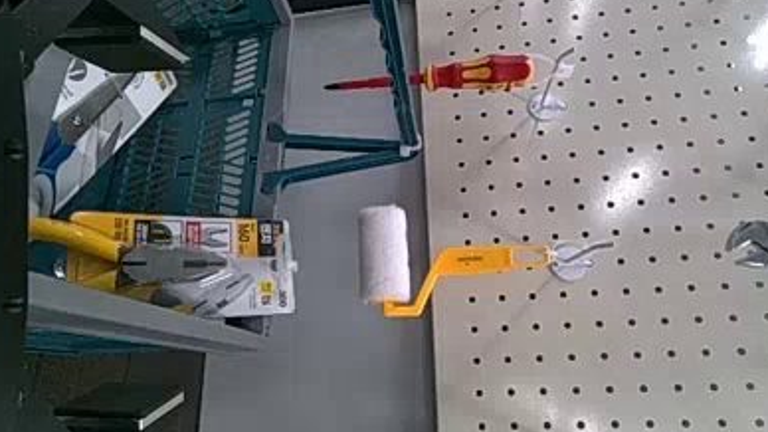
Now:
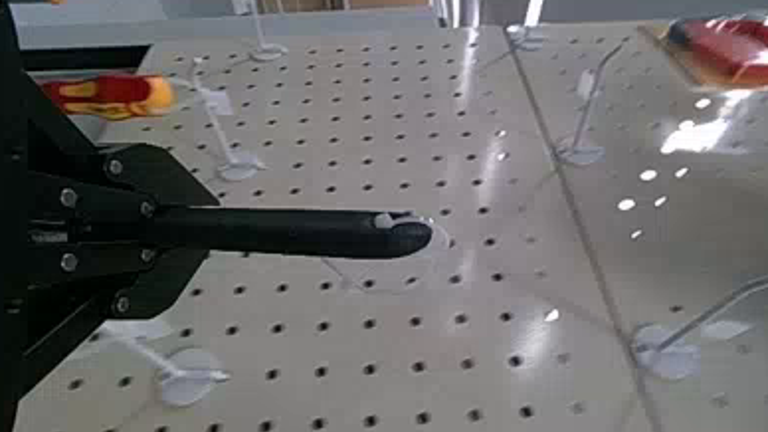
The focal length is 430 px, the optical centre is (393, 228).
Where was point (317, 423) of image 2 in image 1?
[657, 288]
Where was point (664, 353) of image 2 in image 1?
out of view
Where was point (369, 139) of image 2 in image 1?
[643, 75]
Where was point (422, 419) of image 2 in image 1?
[723, 286]
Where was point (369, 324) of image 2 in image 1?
[678, 228]
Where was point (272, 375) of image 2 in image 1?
[619, 261]
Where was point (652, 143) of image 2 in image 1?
out of view
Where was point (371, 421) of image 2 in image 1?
[690, 287]
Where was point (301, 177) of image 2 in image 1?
[598, 114]
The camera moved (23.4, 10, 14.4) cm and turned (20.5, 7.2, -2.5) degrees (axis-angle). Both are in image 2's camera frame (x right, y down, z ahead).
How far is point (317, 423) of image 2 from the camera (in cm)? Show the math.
In image 1: (657, 288)
Lens distortion: small
Corrected for the turn = (657, 288) rotated by (-20.5, -7.2, 2.5) degrees = (608, 462)
Shift in x = 608 - 317 = 291 px
Pixels from centre = 608 - 393 = 215 px
Depth = (focal length * move right - pixels from centre * move ahead) / shift = (430 * 23.4 - 215 * 14.4) / 291 = (10062 - 3096) / 291 = 6966 / 291 = 23.9 cm
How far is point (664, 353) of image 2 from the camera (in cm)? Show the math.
In image 1: out of view, so can't triangulate
Estimated depth ~ 25.4 cm
